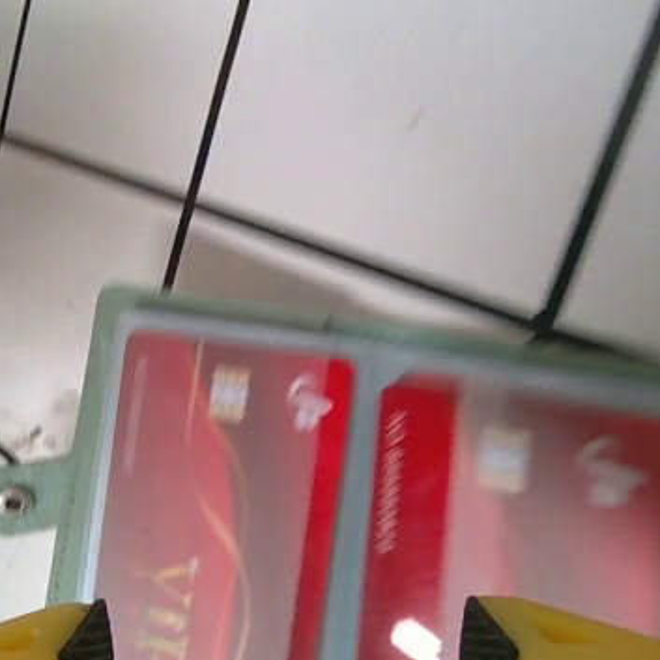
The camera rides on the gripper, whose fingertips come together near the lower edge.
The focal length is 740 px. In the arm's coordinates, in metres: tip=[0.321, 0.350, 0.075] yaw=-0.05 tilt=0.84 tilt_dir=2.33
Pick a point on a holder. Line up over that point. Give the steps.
Holder: at (361, 530)
Where the gripper would land: (463, 571)
Gap right in the picture ≈ -0.023 m
Gap up in the picture ≈ 0.005 m
Picture right, in the arm's axes = (cos(yaw), sin(yaw)) = (cos(-0.05), sin(-0.05)) = (0.999, -0.050)
Picture up, in the arm's axes = (-sin(yaw), cos(yaw)) = (0.050, 0.999)
Move = gap right × picture right + gap up × picture up = -0.023 × (0.999, -0.050) + 0.005 × (0.050, 0.999) = (-0.023, 0.006) m
Target = tip + move = (0.321, 0.350) + (-0.023, 0.006) = (0.298, 0.356) m
Length of the move = √((-0.023)² + 0.006²) = 0.024 m
Lined up before moving (within 0.02 m)? 0.024 ≥ 0.02, so no
